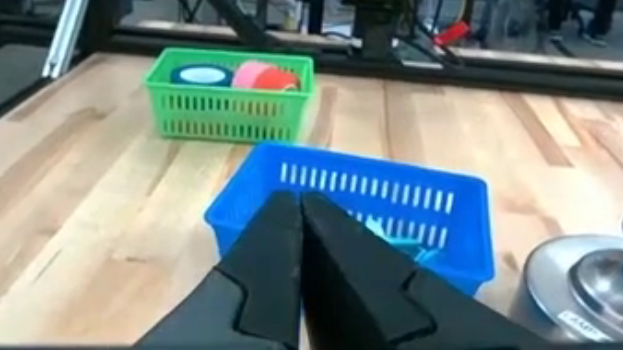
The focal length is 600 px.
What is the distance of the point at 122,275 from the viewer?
0.37m

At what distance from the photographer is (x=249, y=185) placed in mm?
393

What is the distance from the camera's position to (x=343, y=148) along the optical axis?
0.56 metres

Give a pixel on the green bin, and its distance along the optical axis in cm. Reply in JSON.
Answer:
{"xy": [231, 96], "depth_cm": 53.5}

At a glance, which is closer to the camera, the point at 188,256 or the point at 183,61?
the point at 188,256

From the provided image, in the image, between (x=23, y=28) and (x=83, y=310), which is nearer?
(x=83, y=310)

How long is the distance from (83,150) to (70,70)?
0.742 feet

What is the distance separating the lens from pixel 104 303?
345 millimetres

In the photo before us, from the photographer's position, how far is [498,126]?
645 millimetres

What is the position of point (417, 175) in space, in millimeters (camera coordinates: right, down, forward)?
(69, 0, 407)

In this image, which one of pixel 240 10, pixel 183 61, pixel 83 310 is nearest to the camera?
pixel 83 310

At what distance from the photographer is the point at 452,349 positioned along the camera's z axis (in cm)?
5.9

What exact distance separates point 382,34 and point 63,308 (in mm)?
527

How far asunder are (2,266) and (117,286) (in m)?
0.08

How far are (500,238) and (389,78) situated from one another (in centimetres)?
35.3

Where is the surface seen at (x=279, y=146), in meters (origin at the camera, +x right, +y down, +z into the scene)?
(-0.023, -0.020, 0.419)

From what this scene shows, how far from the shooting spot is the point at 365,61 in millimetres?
763

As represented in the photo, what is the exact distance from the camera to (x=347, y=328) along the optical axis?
0.08 metres
